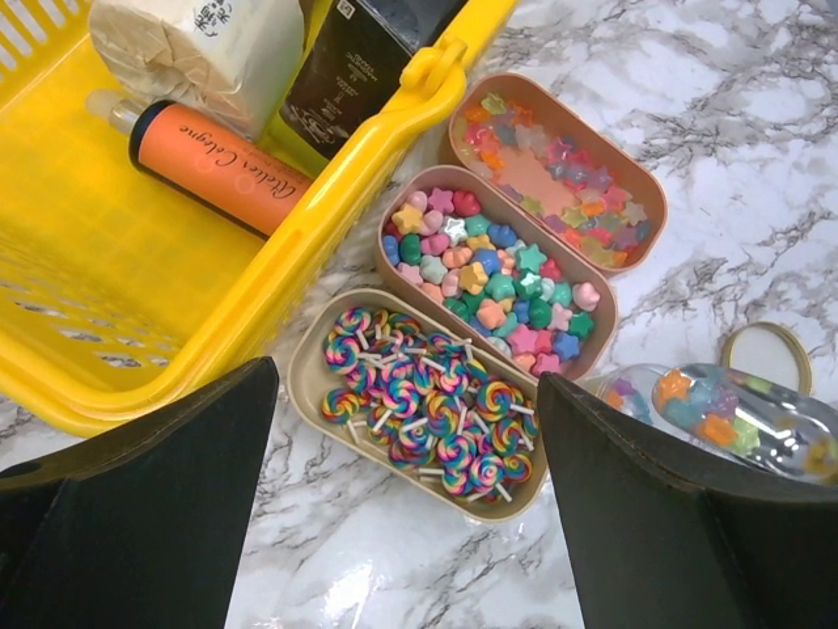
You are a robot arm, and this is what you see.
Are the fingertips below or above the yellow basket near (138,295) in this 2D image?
The fingertips appear below the yellow basket near (138,295) in the 2D image.

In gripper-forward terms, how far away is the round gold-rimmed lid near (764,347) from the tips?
Roughly 19.2 centimeters.

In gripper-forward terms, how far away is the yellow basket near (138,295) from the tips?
Roughly 15.9 centimeters.

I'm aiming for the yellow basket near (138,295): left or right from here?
My answer: left.

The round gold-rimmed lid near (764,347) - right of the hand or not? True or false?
true

